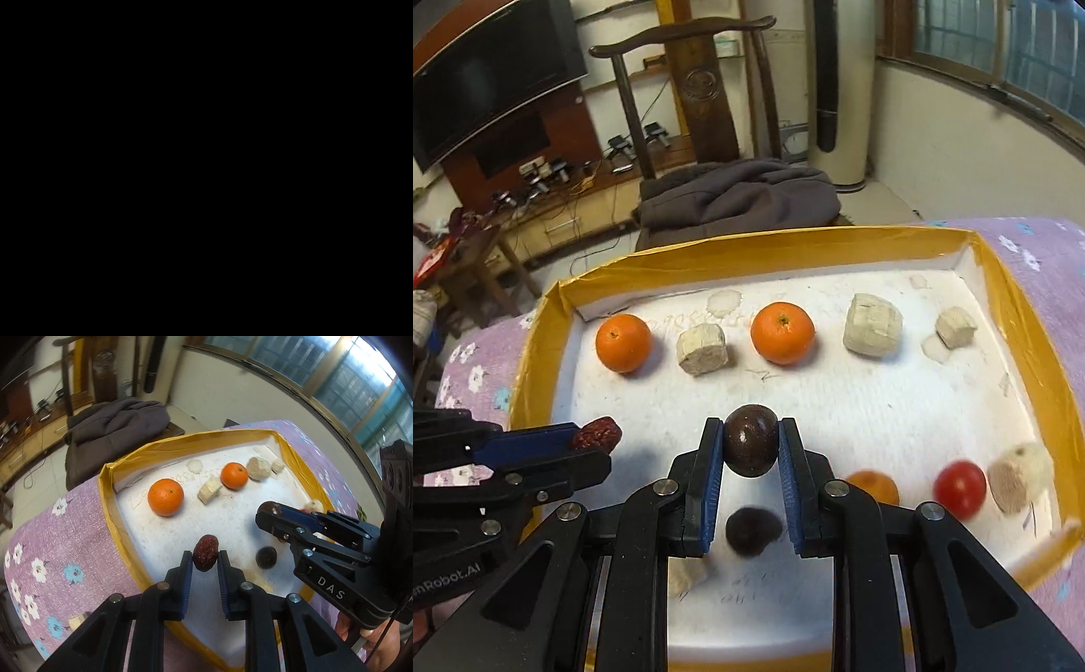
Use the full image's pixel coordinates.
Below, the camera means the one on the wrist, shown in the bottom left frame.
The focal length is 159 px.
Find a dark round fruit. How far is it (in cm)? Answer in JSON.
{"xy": [268, 508], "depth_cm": 14.3}
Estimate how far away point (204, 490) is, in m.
0.16
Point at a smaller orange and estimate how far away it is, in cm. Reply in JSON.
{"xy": [234, 476], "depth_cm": 18.2}
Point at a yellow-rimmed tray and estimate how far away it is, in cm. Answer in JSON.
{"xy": [109, 496], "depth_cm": 12.0}
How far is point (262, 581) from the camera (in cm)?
16.3
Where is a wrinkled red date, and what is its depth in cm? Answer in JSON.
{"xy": [205, 552], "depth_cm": 11.9}
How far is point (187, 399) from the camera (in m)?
1.46
